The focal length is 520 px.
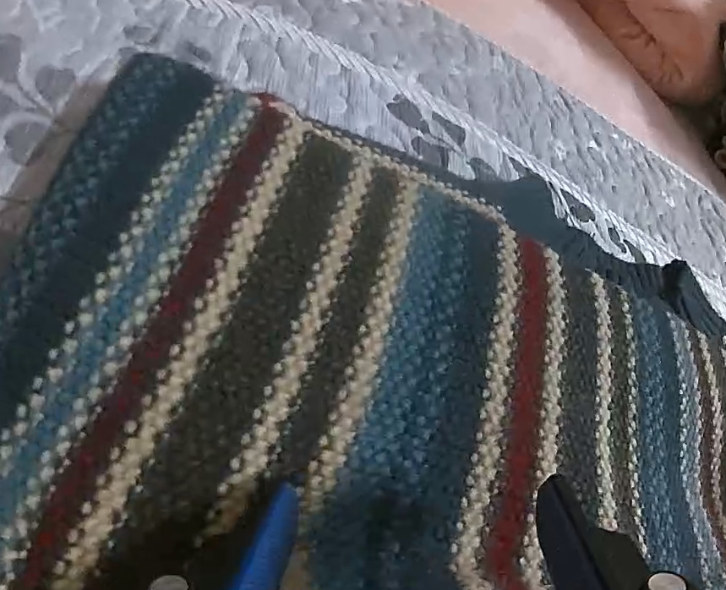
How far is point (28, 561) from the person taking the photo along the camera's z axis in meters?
0.077

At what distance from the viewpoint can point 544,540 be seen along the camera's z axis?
0.098m

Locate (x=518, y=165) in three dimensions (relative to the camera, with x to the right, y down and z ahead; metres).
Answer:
(0.087, -0.075, 0.279)

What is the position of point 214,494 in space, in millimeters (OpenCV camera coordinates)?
(-34, 43, 106)

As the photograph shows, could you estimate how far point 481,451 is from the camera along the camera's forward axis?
0.139 metres

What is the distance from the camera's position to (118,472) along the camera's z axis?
0.321ft

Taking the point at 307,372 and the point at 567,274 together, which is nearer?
the point at 307,372

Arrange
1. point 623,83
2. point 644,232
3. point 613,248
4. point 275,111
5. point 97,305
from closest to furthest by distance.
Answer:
point 97,305
point 275,111
point 613,248
point 644,232
point 623,83

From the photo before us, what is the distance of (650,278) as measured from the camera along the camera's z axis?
0.270 meters

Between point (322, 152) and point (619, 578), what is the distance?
152mm

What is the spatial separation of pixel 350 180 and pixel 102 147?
0.267ft

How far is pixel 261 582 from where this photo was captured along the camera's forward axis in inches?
3.19

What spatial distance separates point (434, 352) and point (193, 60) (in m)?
0.166

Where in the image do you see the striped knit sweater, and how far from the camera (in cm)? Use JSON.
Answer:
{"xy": [281, 316], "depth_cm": 13.6}

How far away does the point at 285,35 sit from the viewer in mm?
242

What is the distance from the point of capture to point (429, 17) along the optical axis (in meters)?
0.343

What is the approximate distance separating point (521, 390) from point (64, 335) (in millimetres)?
131

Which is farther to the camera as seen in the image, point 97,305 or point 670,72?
point 670,72
